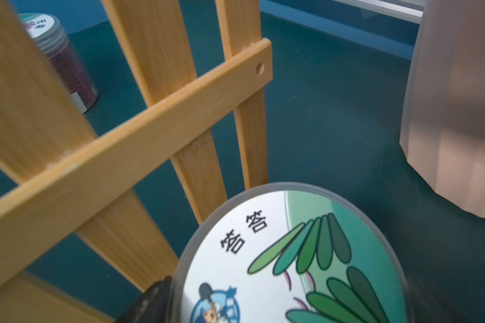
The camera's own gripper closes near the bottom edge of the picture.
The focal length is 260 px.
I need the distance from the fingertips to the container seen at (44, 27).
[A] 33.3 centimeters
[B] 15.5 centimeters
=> [A]
